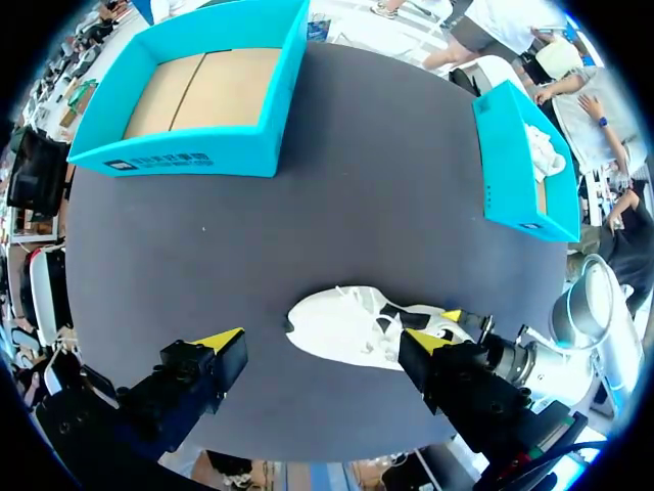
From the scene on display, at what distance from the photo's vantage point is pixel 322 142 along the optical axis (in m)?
0.31

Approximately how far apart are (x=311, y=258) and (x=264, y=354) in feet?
0.58

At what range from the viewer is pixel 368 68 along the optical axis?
31.0 centimetres

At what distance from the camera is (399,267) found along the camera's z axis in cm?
33.7

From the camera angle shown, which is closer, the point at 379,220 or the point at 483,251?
the point at 379,220

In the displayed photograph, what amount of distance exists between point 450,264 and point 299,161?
1.035 feet

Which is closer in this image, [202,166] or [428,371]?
[428,371]

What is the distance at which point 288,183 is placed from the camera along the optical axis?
307 mm

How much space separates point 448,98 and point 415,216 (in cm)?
30.7

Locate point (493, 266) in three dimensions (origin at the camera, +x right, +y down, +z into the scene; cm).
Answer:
(36.7, 3.5, 36.8)

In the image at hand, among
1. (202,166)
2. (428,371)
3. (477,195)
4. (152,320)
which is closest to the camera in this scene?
(428,371)

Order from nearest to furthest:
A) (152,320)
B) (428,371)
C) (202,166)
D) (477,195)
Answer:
(428,371) < (202,166) < (152,320) < (477,195)

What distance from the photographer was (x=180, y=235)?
0.29 metres

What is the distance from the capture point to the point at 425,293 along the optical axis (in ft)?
1.14

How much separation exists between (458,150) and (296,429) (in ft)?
2.16

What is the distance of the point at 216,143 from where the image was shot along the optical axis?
0.18 metres

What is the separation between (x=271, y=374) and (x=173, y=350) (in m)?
0.31

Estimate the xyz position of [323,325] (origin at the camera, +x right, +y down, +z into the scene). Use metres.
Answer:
(-0.002, 0.095, 0.262)

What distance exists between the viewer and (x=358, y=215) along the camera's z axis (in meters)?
0.32

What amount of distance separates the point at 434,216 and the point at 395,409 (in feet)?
1.33

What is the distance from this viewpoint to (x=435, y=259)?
1.133 ft

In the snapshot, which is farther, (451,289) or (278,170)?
(451,289)

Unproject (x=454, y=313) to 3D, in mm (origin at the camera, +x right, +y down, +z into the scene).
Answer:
(216, 105, 304)
